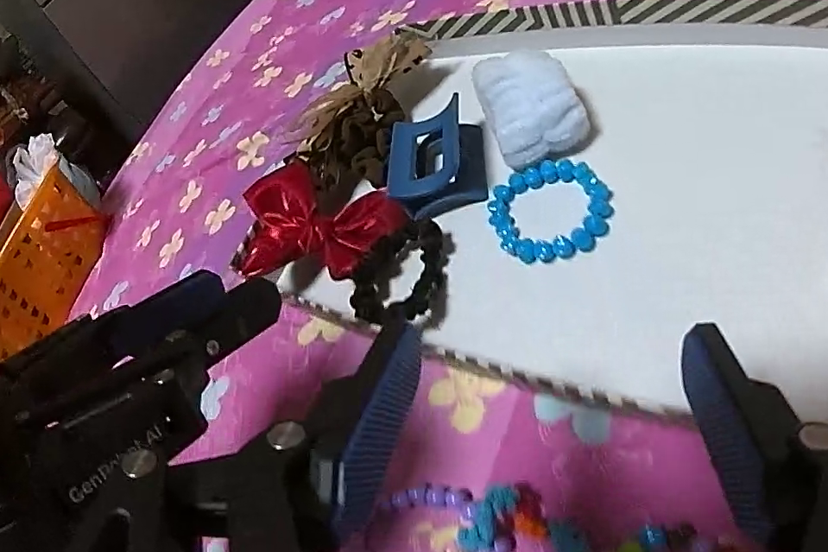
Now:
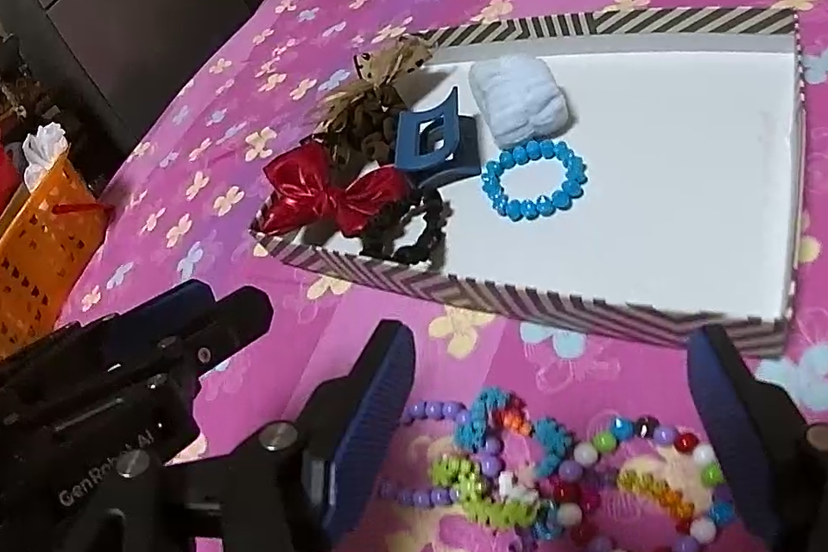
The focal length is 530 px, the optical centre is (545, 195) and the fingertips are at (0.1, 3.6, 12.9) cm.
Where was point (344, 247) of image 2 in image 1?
[330, 297]
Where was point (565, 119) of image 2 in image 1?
[585, 132]
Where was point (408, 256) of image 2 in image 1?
[402, 311]
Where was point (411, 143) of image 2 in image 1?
[406, 163]
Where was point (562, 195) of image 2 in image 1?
[584, 234]
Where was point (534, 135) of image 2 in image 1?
[550, 153]
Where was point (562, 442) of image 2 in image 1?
out of view
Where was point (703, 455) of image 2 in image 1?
out of view
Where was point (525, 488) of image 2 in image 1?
out of view
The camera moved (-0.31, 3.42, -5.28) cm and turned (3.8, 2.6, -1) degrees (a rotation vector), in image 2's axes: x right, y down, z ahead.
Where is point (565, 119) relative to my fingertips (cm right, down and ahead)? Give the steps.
Match in image 1: (585, 132)
Lens distortion: small
Corrected for the turn = (585, 132) rotated by (-3.8, -2.6, 1) degrees = (561, 168)
Parallax in y = 168 - 119 = 49 px
Pixels from centre = 168 - 195 = -27 px
Depth = (focal length * move down - pixels from centre * move ahead) / parallax = (530 * 3.42 - (-27) * (-5.28)) / 49 = (1812.6 - 142.56) / 49 = 1670.04 / 49 = 34.1 cm
Right of the camera = (x - centre x) * depth / focal length = (565 - 545) * 34.1 / 530 = 1.3 cm
Down from the camera = (y - centre y) * depth / focal length = (119 - 195) * 34.1 / 530 = -4.9 cm
From the fingertips = (right, down, depth) - fingertips = (1.3, -4.9, 34.1) - (0.1, 3.6, 12.9) = (1.2, -8.5, 21.2) cm
Would closing now pinch that exact spot? no
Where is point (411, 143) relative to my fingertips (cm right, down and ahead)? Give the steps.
Match in image 1: (406, 163)
Lens distortion: small
Corrected for the turn = (406, 163) rotated by (-3.8, -2.6, 1) degrees = (381, 195)
Parallax in y = 195 - 143 = 52 px
Pixels from centre = 195 - 195 = 0 px
Depth = (focal length * move down - pixels from centre * move ahead) / parallax = (530 * 3.42 - 0 * (-5.28)) / 52 = (1812.6 - 0) / 52 = 1812.6 / 52 = 34.9 cm
Right of the camera: about -9.0 cm
Down from the camera: about -3.5 cm
From the fingertips = (right, down, depth) - fingertips = (-9.0, -3.5, 34.9) - (0.1, 3.6, 12.9) = (-9.1, -7.1, 22.0) cm
Would closing now pinch that exact spot? no
